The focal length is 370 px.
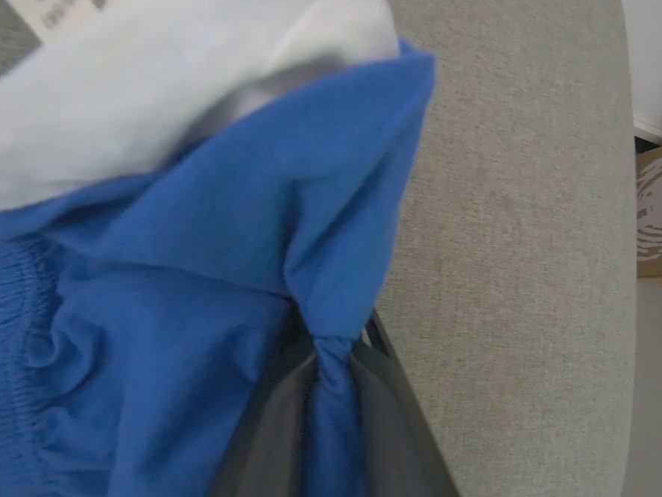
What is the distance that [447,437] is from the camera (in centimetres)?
18.5

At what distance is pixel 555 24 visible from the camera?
9.55 inches

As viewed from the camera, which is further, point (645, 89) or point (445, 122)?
point (645, 89)

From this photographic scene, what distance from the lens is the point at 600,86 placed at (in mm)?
253

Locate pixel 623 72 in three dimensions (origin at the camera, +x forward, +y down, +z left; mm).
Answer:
(270, -134, -221)

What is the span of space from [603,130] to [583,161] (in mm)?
37

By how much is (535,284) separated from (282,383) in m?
0.187

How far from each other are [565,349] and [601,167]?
12.4 centimetres

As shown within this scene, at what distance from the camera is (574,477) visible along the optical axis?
0.215 meters

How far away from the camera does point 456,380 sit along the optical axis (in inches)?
7.36

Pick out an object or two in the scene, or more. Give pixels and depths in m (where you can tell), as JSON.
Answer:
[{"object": "gathered waistband", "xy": [0, 342]}, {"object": "white tag", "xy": [74, 2]}, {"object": "garment", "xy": [155, 298], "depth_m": 0.095}]

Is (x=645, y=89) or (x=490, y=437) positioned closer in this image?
(x=490, y=437)

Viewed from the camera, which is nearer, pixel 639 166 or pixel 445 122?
pixel 445 122

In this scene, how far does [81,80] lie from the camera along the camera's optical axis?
8.9 cm

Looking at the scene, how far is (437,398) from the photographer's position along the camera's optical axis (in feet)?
0.600

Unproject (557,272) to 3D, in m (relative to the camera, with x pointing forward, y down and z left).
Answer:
(0.216, 0.014, -0.134)

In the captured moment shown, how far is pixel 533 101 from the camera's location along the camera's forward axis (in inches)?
8.79

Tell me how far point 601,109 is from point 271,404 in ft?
0.973
